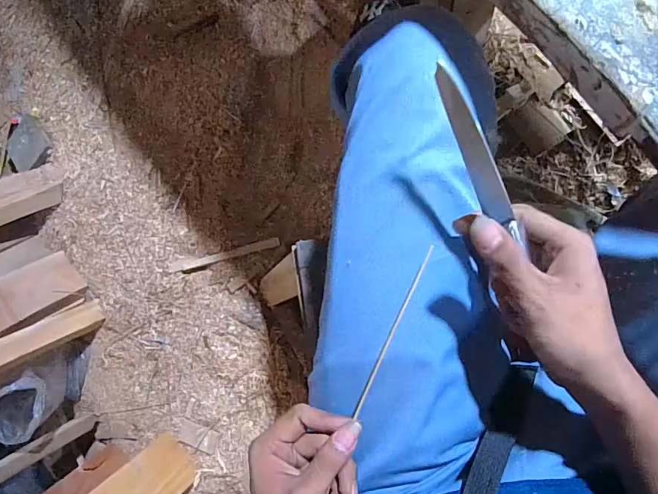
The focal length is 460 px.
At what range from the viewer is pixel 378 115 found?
1.082ft

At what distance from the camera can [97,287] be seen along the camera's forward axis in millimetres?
972

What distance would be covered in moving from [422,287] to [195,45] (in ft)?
2.94

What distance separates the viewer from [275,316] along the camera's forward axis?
2.734ft

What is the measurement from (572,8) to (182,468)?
1.01 meters

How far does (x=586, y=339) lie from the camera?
0.24 metres

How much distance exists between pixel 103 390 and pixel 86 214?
0.41 m

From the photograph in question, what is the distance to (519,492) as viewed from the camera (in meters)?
0.28

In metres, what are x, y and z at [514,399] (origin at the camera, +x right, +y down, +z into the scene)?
(0.154, 0.126, 0.347)

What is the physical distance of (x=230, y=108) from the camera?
92.6cm

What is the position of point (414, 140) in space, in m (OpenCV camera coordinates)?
(0.058, -0.075, 0.313)

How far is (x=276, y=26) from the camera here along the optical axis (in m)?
0.91

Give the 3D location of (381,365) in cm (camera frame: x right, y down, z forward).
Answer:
(3.6, 8.3, 31.3)

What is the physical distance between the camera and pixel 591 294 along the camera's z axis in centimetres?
24.5

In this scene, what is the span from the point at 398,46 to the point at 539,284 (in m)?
0.20

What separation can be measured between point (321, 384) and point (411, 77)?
0.24 m

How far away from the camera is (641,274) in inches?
15.32
